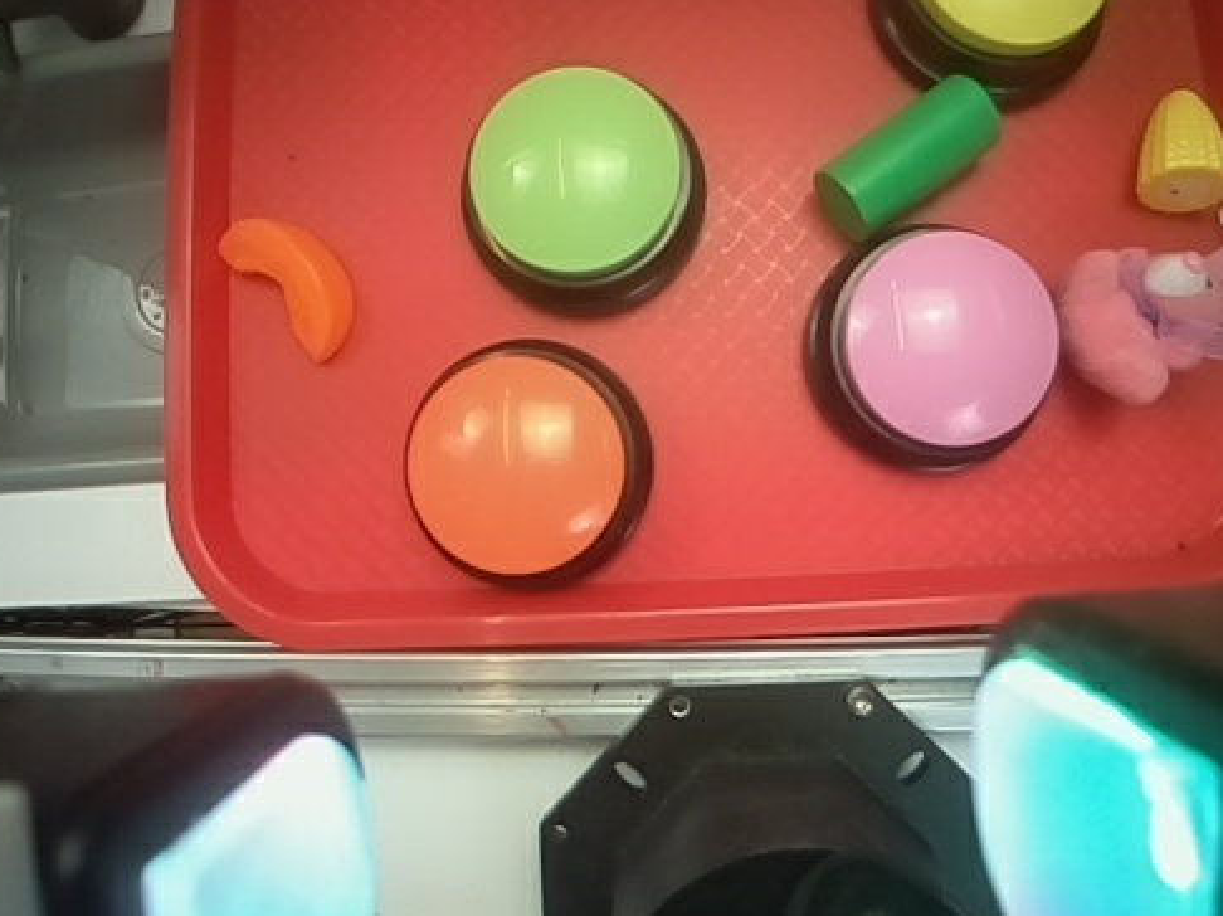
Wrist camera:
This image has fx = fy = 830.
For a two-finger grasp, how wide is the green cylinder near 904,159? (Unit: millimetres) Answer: 30 millimetres
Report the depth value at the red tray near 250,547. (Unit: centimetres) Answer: 29.8 centimetres
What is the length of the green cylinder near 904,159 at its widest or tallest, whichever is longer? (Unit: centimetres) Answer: 6.8 centimetres
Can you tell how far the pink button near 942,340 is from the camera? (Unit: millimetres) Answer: 270 millimetres
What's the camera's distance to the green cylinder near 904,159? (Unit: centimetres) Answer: 28.1 centimetres
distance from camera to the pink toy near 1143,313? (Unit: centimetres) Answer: 27.9 centimetres
